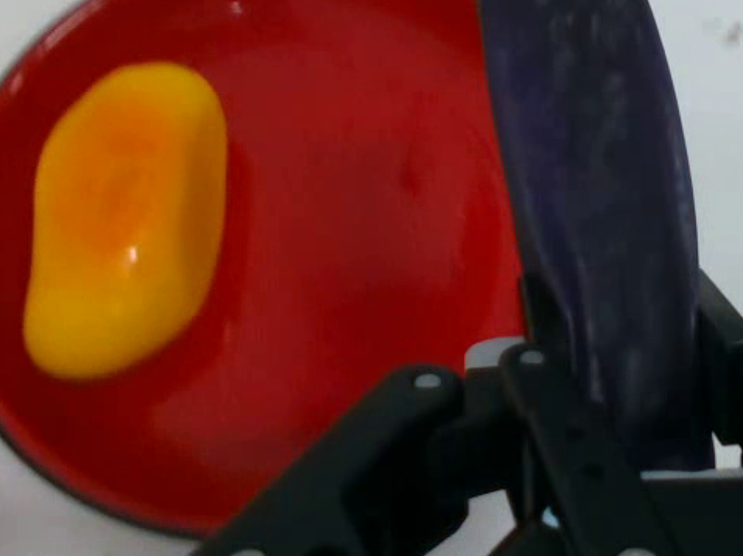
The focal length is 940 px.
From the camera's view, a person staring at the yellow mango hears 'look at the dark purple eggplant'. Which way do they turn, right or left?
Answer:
right
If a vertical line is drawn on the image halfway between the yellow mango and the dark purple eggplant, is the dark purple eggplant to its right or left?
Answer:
right
